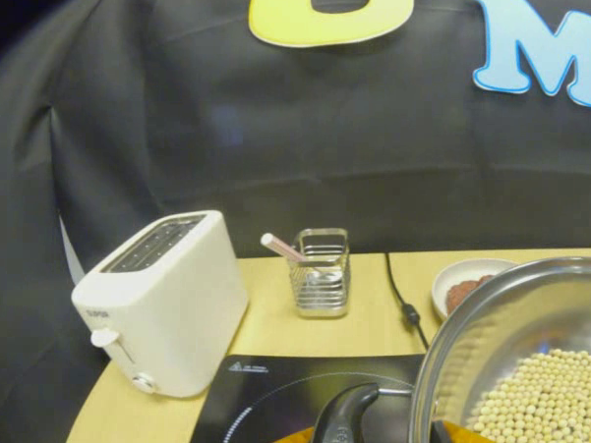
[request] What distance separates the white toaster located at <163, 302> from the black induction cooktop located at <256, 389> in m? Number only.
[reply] 0.133
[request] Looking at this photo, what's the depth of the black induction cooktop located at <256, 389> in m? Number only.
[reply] 0.261
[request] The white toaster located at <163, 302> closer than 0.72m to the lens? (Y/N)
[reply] Y
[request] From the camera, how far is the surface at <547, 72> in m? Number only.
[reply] 0.415
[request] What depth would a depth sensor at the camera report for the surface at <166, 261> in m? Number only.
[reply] 0.319
